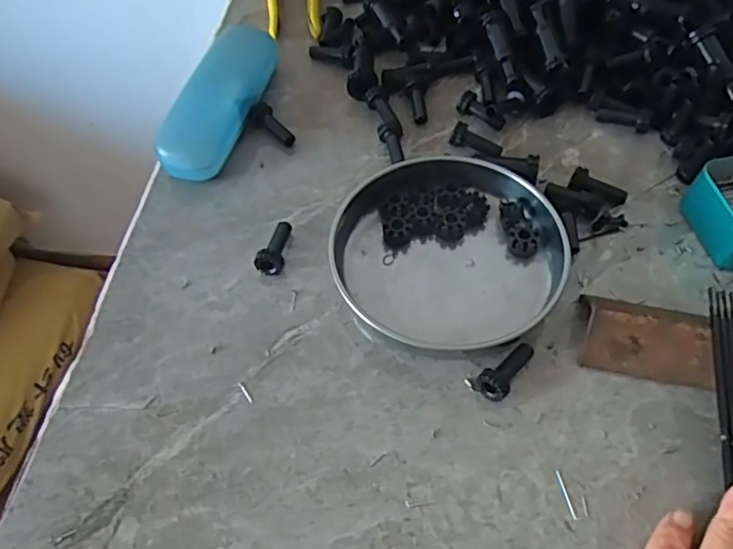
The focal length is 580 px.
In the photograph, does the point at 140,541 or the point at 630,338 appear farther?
the point at 630,338

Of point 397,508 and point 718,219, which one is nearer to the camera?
point 397,508

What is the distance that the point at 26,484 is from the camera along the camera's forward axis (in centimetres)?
30.3

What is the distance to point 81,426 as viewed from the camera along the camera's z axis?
32.1cm

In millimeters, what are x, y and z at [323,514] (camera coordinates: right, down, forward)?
(-22, 121, 292)

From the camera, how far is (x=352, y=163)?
429 millimetres

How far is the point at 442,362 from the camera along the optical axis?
0.34 meters

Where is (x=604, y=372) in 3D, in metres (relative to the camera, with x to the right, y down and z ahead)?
(0.136, 0.056, 0.331)

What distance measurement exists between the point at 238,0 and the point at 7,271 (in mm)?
859

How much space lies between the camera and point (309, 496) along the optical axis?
297 mm

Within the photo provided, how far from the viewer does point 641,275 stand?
37.2cm

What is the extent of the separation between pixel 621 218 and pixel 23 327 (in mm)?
1192

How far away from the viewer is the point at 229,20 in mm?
540

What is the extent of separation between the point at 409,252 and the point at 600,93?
202 millimetres

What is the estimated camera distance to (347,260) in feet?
1.24

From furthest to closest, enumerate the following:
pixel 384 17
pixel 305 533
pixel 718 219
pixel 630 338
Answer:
pixel 384 17, pixel 718 219, pixel 630 338, pixel 305 533

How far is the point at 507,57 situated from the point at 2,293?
3.531 ft

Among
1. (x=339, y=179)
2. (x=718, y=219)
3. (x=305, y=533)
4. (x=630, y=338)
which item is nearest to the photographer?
(x=305, y=533)

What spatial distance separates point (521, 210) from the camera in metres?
0.38

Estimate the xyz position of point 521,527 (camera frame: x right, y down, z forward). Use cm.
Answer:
(7.7, 12.5, 28.8)

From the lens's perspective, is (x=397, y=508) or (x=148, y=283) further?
(x=148, y=283)

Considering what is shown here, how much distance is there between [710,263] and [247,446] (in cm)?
30.8

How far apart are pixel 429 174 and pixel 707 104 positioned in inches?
8.34
